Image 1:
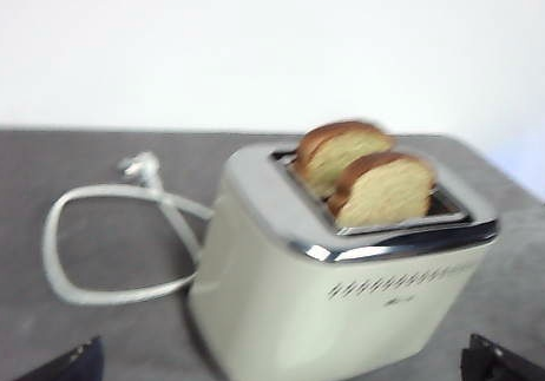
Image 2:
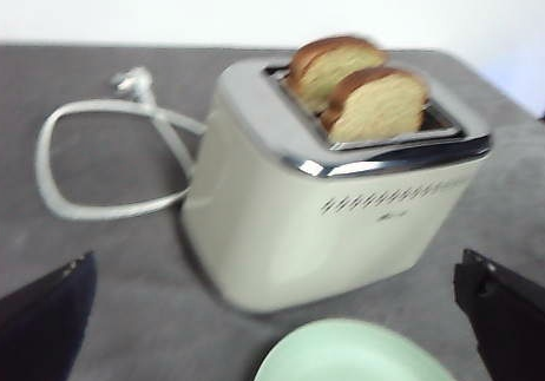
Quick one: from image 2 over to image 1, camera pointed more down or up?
up
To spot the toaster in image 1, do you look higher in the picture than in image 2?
no
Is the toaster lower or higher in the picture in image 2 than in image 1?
higher
